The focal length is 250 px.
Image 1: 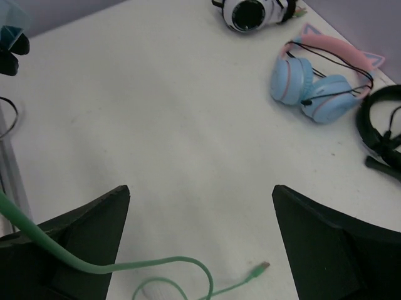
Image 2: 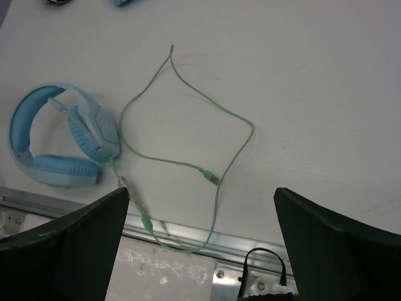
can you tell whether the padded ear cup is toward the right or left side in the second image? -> left
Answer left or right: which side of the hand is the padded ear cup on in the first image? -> right
